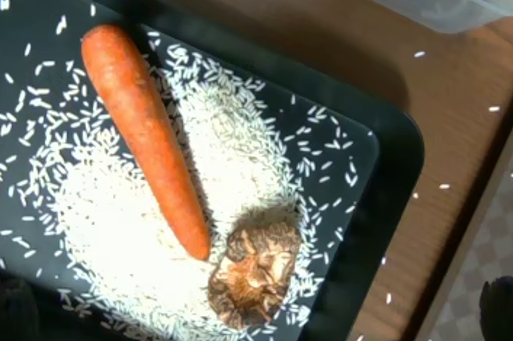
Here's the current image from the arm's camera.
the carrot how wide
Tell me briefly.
The breadth of the carrot is about 23 mm.
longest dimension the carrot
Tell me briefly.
The object referred to as the carrot is roughly 128 mm long.
